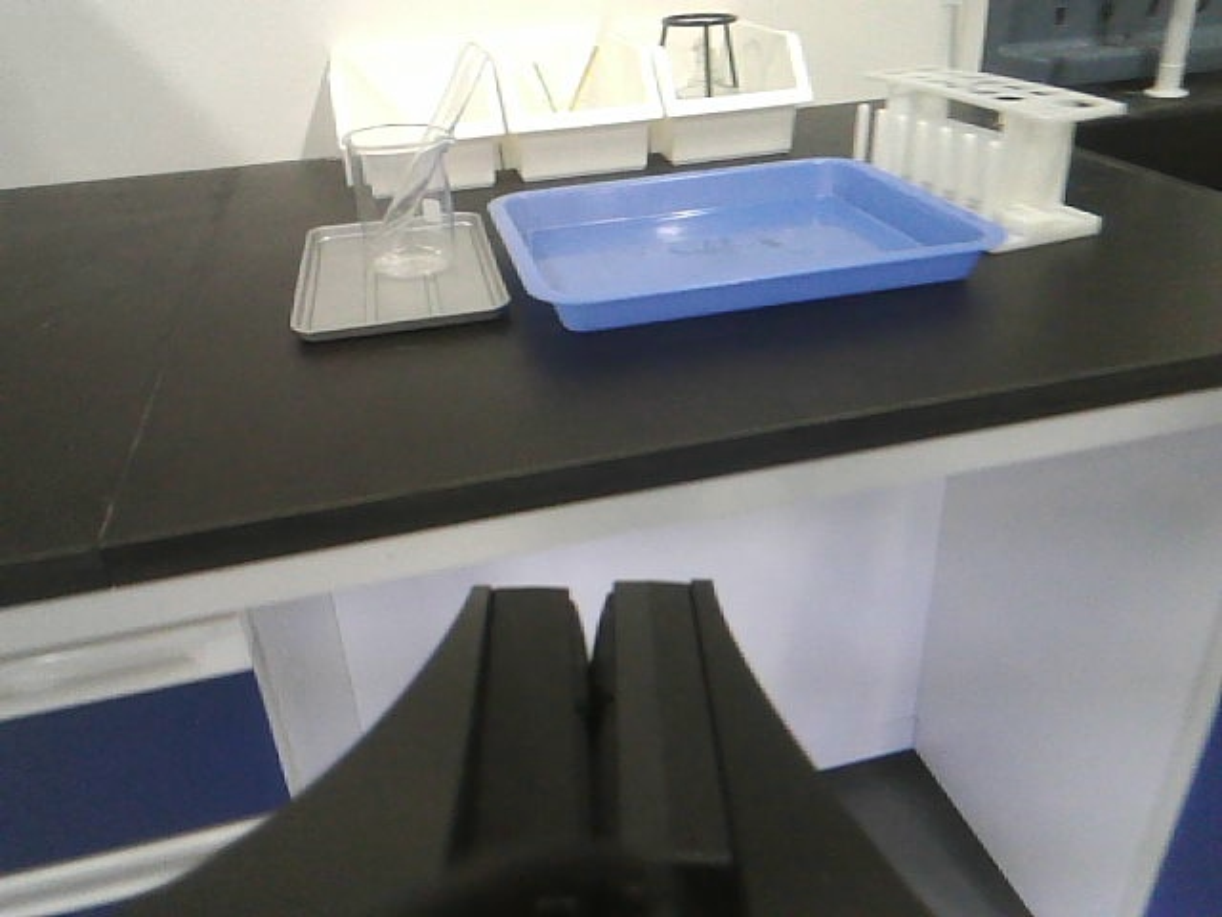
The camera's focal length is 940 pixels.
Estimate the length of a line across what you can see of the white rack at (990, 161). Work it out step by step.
True size: about 18.8 cm
Opposite edges: (855, 133), (1066, 177)
Size in pixels = sqrt((1066 - 855)^2 + (177 - 133)^2) = 216 px
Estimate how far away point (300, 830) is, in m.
0.072
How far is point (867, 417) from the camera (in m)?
0.505
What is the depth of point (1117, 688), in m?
0.836
